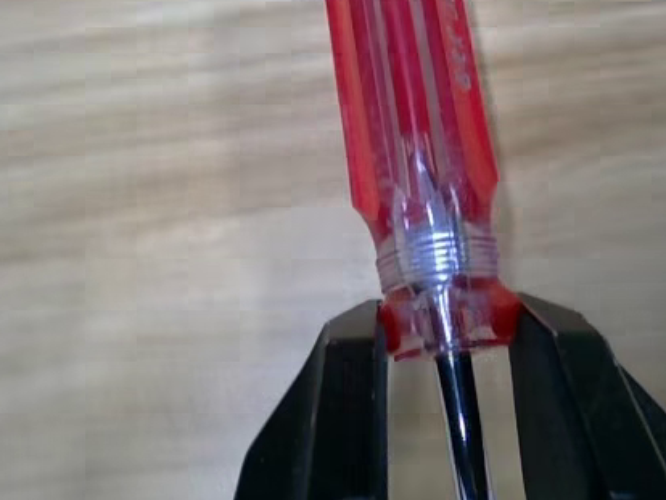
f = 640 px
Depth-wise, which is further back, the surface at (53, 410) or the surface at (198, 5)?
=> the surface at (198, 5)
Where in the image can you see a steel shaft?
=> (465, 478)
